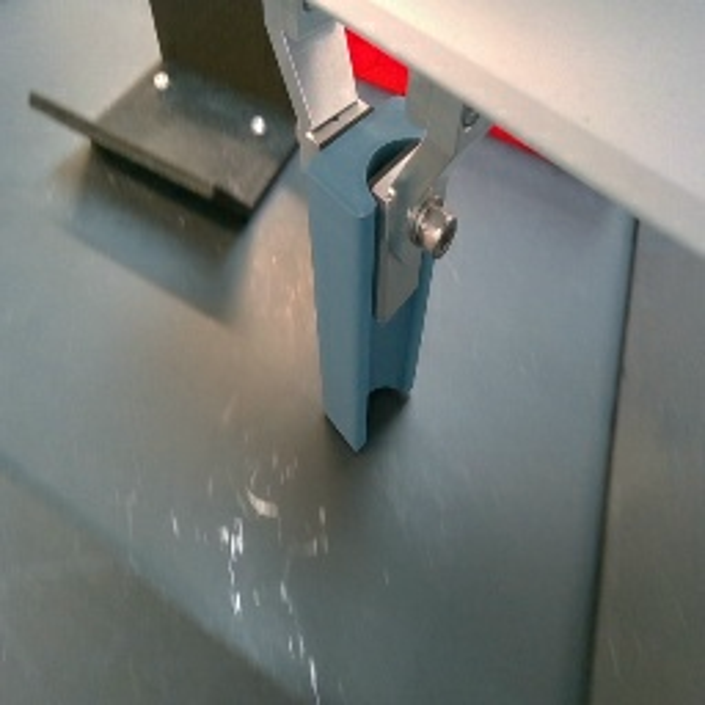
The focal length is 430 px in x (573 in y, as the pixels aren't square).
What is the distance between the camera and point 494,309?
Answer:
Estimated at 23.0 cm.
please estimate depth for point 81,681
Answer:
It's roughly 11.9 cm from the lens.
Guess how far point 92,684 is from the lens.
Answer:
Point 92,684 sits about 12.0 cm away.
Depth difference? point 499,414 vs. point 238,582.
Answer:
3.8 cm.
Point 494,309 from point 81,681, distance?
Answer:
They're about 20.8 cm apart.
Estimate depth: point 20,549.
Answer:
Roughly 14.3 cm from the viewpoint.
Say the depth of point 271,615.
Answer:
It's about 16.0 cm away.
